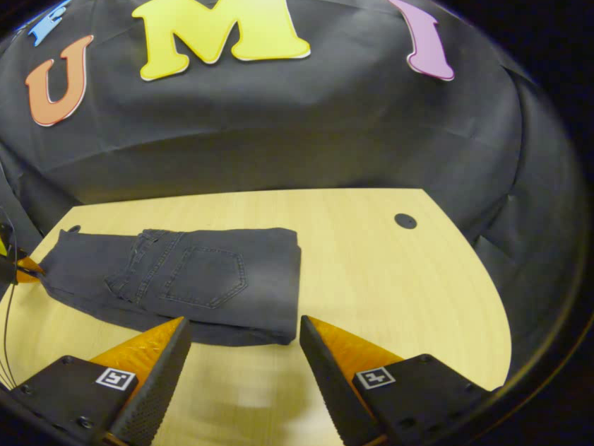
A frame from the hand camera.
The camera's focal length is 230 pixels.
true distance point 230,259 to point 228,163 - 294 millimetres.
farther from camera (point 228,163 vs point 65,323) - Point 228,163.
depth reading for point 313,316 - 301 millimetres.
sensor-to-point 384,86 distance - 380 millimetres.
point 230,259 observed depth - 322 millimetres.
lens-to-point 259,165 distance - 513 millimetres.
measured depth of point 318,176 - 552 millimetres.
